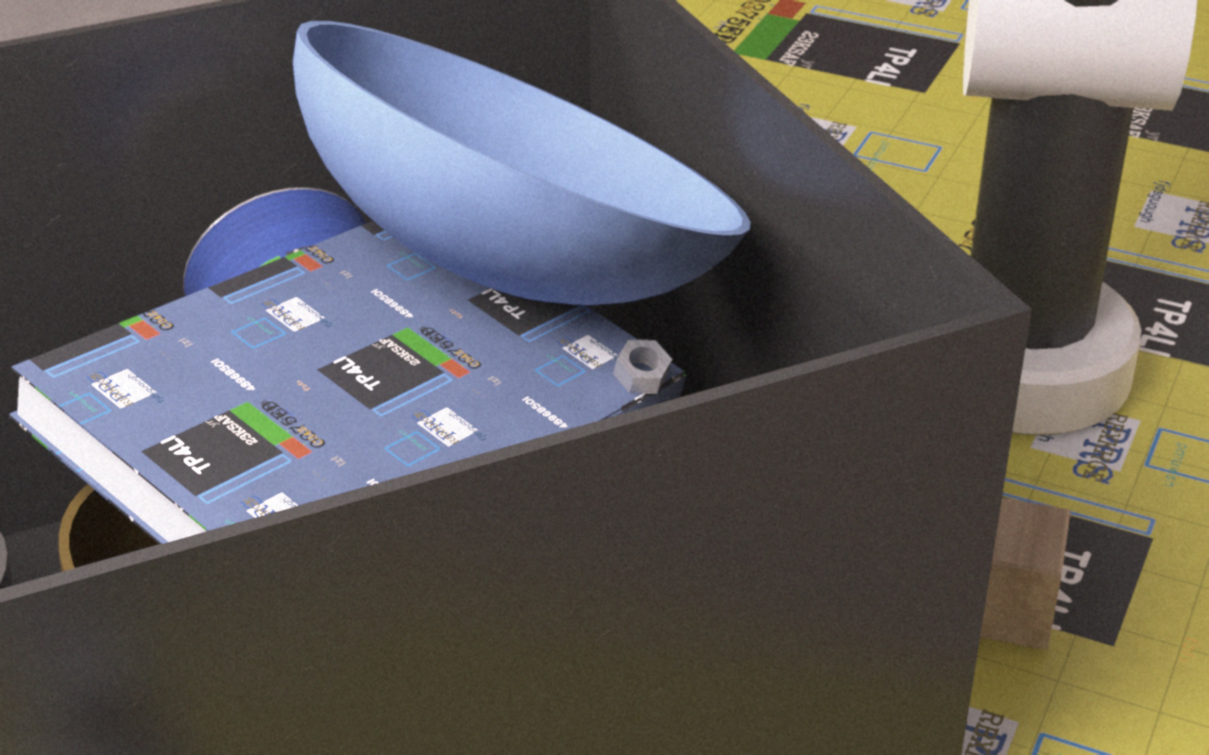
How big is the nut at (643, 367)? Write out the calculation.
Physical size ≈ 1.7 cm
Endpoints: (619, 354), (664, 380)
Size in the image = √((664 − 619)² + (380 − 354)²) = 52 px
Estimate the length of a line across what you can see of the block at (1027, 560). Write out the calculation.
Physical size ≈ 5.5 cm
Endpoints: (1015, 642), (1036, 504)
Size in the image = √((1036 − 1015)² + (642 − 504)²) = 140 px
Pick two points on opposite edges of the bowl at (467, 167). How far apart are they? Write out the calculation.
Physical size ≈ 14.4 cm
Endpoints: (296, 91), (704, 273)
Size in the image = √((704 − 296)² + (273 − 91)²) = 447 px
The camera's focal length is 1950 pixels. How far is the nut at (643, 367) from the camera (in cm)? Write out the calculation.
Depth = focal length × physical size ÷ size in the image = 1950 × 1.7 ÷ 52 = 63.8 cm
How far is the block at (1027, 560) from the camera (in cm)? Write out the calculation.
Depth = focal length × physical size ÷ size in the image = 1950 × 5.5 ÷ 140 = 76.6 cm
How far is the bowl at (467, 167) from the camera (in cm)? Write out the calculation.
Depth = focal length × physical size ÷ size in the image = 1950 × 14.4 ÷ 447 = 62.8 cm
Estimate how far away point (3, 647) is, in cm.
47.2
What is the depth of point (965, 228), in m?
1.020
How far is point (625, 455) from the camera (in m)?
0.527
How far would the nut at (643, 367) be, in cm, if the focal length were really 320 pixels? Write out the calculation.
Depth = focal length × physical size ÷ size in the image = 320 × 1.7 ÷ 52 = 10.5 cm
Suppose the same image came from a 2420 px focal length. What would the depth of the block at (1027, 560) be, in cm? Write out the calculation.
Depth = focal length × physical size ÷ size in the image = 2420 × 5.5 ÷ 140 = 95.1 cm
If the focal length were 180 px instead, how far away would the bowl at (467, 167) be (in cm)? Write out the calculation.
Depth = focal length × physical size ÷ size in the image = 180 × 14.4 ÷ 447 = 5.8 cm
